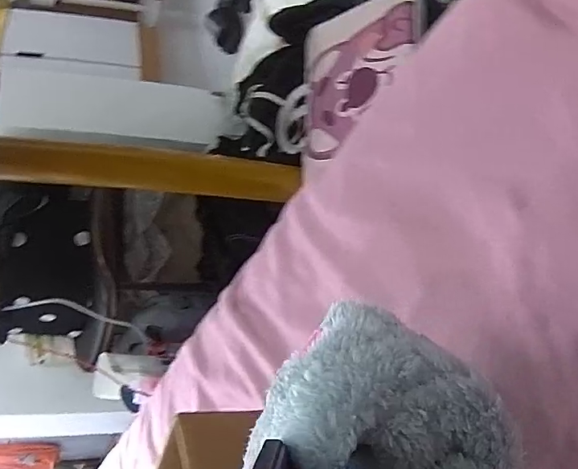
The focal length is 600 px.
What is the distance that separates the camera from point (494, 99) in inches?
9.92

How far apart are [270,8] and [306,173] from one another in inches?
26.74

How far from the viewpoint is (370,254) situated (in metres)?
0.328

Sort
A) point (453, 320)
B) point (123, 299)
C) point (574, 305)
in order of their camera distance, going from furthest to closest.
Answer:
point (123, 299) → point (453, 320) → point (574, 305)

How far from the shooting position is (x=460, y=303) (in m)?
0.267

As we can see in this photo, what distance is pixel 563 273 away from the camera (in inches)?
8.46

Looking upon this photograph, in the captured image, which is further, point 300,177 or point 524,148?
point 300,177

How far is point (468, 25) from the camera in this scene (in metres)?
0.268

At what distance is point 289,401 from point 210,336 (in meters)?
0.380

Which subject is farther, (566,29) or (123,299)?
(123,299)

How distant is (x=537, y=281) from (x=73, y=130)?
58.65 inches

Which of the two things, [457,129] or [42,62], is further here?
[42,62]

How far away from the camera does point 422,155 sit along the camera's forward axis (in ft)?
0.962

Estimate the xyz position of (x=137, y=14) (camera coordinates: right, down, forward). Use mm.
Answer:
(-757, -1121, 2806)

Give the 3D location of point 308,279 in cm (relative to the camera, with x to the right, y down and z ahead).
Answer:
(1.2, 2.8, 38.4)

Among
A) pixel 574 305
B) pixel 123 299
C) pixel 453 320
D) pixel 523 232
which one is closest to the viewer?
pixel 574 305

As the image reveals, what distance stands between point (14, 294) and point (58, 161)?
1.557 ft

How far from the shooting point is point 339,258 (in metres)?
0.354

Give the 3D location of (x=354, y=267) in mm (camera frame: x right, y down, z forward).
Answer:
(38, 18, 340)

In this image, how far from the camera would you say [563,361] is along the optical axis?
21.0cm

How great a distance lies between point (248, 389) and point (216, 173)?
2.195ft

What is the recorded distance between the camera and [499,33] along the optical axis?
0.814 feet

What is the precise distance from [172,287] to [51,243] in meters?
0.314
